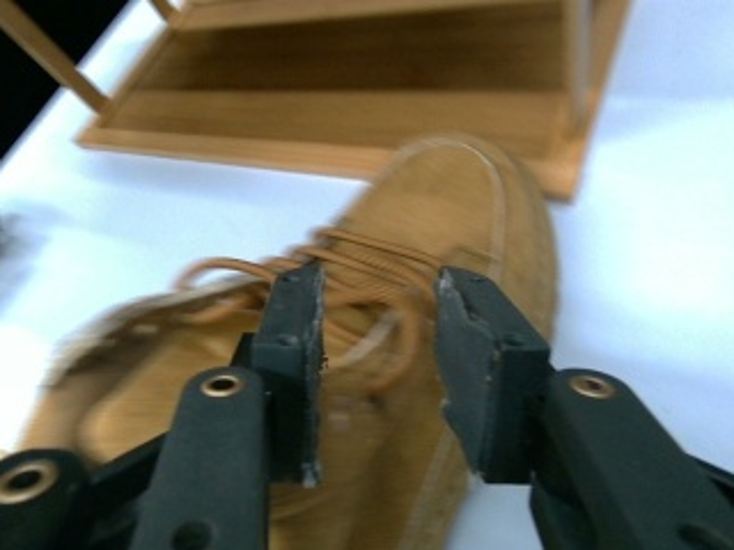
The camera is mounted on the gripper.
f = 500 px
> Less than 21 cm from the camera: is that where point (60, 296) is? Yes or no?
no
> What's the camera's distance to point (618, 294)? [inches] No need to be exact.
around 10 in
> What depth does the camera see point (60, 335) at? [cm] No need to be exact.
around 36 cm
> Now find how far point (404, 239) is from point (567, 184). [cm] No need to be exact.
around 9 cm
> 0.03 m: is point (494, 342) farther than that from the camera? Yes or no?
yes
